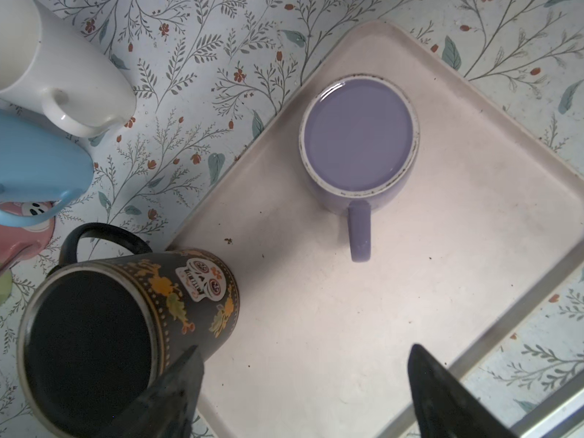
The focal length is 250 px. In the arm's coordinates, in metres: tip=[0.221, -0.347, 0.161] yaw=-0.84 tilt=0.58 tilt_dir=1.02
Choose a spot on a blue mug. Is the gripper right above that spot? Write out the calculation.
Blue mug: at (16, 163)
Spot straight below the gripper: (329, 290)
Error right in the picture ≈ -0.270 m
Error up in the picture ≈ 0.109 m
Picture right, in the arm's axes = (cos(yaw), sin(yaw)) = (cos(-0.84), sin(-0.84)) = (0.667, -0.745)
Picture up, in the arm's axes = (-sin(yaw), cos(yaw)) = (0.745, 0.667)
Move = error right · picture right + error up · picture up = -0.270 · (0.667, -0.745) + 0.109 · (0.745, 0.667) = (-0.099, 0.274) m
Target = tip + move = (0.221, -0.347) + (-0.099, 0.274) = (0.122, -0.073) m
Distance to move = √((-0.099)² + 0.274²) = 0.291 m
Lined up (within 0.02 m)? 0.291 ≥ 0.02, so no
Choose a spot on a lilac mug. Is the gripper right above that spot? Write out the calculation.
Lilac mug: at (359, 128)
Spot straight below the gripper: (329, 290)
Error right in the picture ≈ 0.026 m
Error up in the picture ≈ 0.108 m
Picture right, in the arm's axes = (cos(yaw), sin(yaw)) = (cos(-0.84), sin(-0.84)) = (0.667, -0.745)
Picture up, in the arm's axes = (-sin(yaw), cos(yaw)) = (0.745, 0.667)
Move = error right · picture right + error up · picture up = 0.026 · (0.667, -0.745) + 0.108 · (0.745, 0.667) = (0.098, 0.053) m
Target = tip + move = (0.221, -0.347) + (0.098, 0.053) = (0.319, -0.294) m
Distance to move = √(0.098² + 0.053²) = 0.111 m
Lined up (within 0.02 m)? 0.111 ≥ 0.02, so no
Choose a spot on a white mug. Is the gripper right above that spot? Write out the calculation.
White mug: at (79, 96)
Spot straight below the gripper: (329, 290)
Error right in the picture ≈ -0.221 m
Error up in the picture ≈ 0.169 m
Picture right, in the arm's axes = (cos(yaw), sin(yaw)) = (cos(-0.84), sin(-0.84)) = (0.667, -0.745)
Picture up, in the arm's axes = (-sin(yaw), cos(yaw)) = (0.745, 0.667)
Move = error right · picture right + error up · picture up = -0.221 · (0.667, -0.745) + 0.169 · (0.745, 0.667) = (-0.022, 0.277) m
Target = tip + move = (0.221, -0.347) + (-0.022, 0.277) = (0.199, -0.070) m
Distance to move = √((-0.022)² + 0.277²) = 0.278 m
Lined up (within 0.02 m)? 0.278 ≥ 0.02, so no
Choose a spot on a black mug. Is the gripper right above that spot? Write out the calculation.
Black mug: at (115, 315)
Spot straight below the gripper: (329, 290)
Error right in the picture ≈ -0.120 m
Error up in the picture ≈ 0.002 m
Picture right, in the arm's axes = (cos(yaw), sin(yaw)) = (cos(-0.84), sin(-0.84)) = (0.667, -0.745)
Picture up, in the arm's axes = (-sin(yaw), cos(yaw)) = (0.745, 0.667)
Move = error right · picture right + error up · picture up = -0.120 · (0.667, -0.745) + 0.002 · (0.745, 0.667) = (-0.079, 0.091) m
Target = tip + move = (0.221, -0.347) + (-0.079, 0.091) = (0.142, -0.256) m
Distance to move = √((-0.079)² + 0.091²) = 0.121 m
Lined up (within 0.02 m)? 0.121 ≥ 0.02, so no
